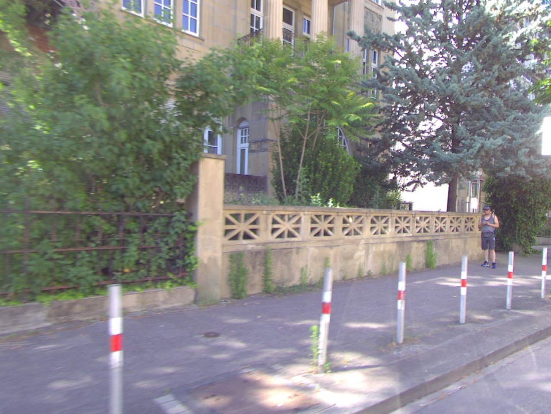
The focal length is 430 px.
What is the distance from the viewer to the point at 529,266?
11.4 metres

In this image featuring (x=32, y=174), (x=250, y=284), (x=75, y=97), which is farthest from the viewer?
(x=250, y=284)

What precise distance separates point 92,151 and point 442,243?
8802 millimetres

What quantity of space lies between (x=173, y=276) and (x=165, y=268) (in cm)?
18

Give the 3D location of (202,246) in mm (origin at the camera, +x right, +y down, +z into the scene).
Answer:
(-1021, 541, 6095)

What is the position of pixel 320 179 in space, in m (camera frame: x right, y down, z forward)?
(1.04, -0.60, 9.75)

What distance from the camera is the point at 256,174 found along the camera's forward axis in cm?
1248

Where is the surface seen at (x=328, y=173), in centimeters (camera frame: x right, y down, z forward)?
(122, -74, 975)

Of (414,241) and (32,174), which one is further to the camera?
(414,241)

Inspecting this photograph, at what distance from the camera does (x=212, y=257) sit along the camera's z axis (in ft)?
20.3

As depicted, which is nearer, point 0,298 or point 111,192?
point 0,298

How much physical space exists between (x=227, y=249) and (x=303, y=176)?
12.2 feet

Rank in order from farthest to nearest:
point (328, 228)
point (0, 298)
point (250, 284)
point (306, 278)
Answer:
1. point (328, 228)
2. point (306, 278)
3. point (250, 284)
4. point (0, 298)

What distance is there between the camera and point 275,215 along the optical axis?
7750mm

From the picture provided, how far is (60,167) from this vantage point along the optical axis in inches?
200

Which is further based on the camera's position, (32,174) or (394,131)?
(394,131)

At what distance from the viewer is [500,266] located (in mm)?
10851

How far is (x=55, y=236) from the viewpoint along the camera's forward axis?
5076mm

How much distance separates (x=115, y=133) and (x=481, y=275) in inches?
317

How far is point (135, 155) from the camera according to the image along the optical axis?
6114 mm

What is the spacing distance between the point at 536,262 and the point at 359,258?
7.19 metres

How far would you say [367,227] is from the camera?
402 inches

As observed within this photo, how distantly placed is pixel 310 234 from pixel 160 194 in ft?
9.25
